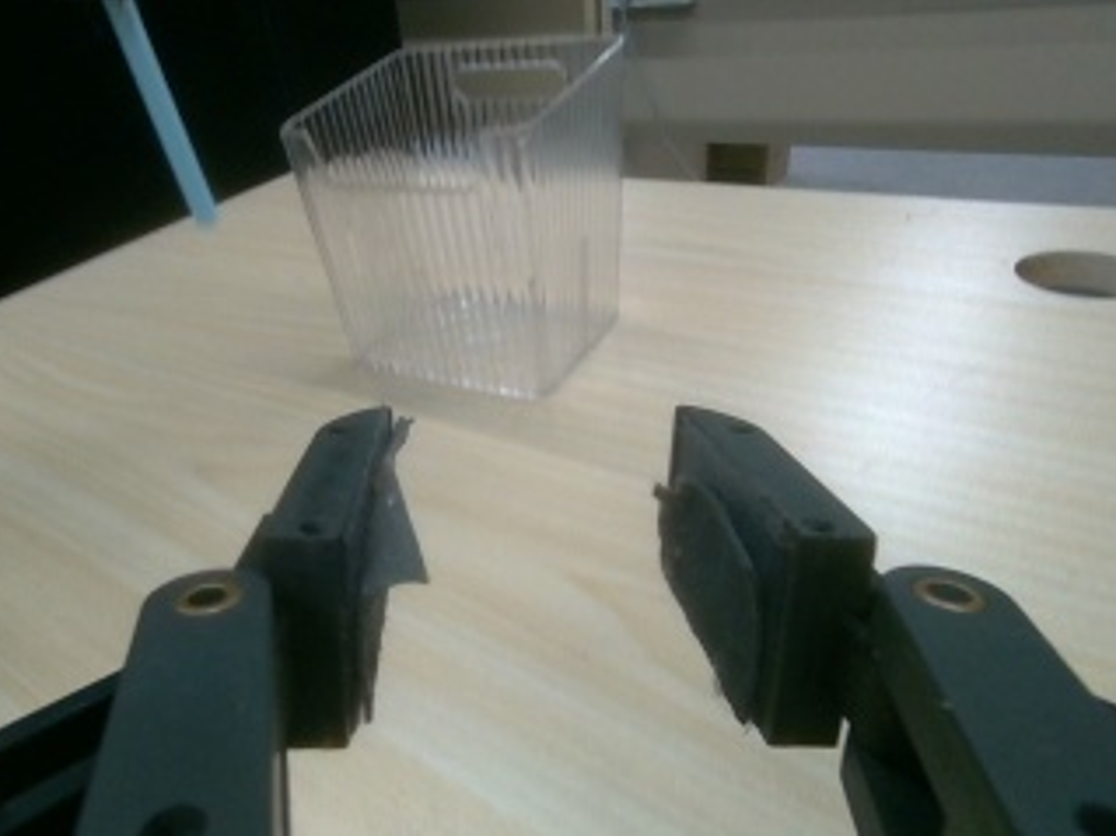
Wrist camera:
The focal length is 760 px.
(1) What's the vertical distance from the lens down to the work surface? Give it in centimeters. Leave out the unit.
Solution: 16.6
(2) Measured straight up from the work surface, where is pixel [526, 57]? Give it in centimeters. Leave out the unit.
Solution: 11.0
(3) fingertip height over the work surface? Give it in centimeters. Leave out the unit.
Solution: 9.7
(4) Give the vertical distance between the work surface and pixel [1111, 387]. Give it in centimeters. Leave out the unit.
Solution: 0.0
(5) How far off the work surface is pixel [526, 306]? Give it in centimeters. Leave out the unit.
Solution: 4.2
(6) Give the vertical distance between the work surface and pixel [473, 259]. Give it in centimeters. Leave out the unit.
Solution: 5.9
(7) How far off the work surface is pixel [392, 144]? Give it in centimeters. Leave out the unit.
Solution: 8.3
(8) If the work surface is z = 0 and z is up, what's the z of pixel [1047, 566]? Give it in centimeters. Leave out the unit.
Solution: 0.0
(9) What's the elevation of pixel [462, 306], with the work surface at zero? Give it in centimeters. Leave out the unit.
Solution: 3.9
